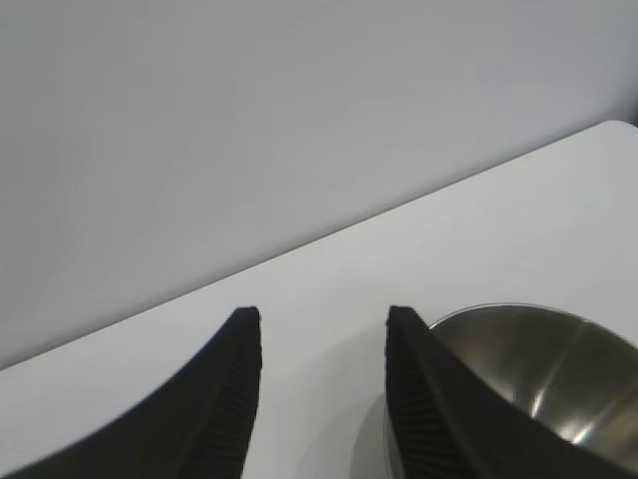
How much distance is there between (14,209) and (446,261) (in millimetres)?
368

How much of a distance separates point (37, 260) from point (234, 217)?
6.30 inches

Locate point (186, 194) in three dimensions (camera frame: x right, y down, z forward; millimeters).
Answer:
(-113, -26, 422)

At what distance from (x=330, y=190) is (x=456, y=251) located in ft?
0.46

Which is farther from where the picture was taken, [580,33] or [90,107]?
[580,33]

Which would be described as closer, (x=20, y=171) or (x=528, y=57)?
(x=20, y=171)

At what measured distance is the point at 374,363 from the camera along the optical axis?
45.7 centimetres

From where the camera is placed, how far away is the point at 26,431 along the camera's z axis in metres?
0.40

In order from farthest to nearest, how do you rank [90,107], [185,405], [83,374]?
[83,374] > [90,107] > [185,405]

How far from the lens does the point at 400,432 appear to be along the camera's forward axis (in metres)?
0.11

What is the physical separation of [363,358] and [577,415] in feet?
0.58

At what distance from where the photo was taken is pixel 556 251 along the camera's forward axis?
50.3 cm

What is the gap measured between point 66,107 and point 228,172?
141 mm

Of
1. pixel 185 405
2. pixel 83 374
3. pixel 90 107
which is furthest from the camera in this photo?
pixel 83 374

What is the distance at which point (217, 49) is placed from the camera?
1.146 ft

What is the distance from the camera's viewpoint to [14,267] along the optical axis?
36.9cm

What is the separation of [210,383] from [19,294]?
14.59 inches

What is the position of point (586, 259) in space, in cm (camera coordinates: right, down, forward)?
(24.6, 3.2, 48.8)

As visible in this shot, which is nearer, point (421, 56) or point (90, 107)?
point (90, 107)

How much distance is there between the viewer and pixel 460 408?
0.08m

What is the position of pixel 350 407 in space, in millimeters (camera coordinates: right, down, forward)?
(21, 153, 436)

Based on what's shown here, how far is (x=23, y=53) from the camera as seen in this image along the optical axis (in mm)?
283

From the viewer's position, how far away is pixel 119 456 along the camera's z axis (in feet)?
0.21
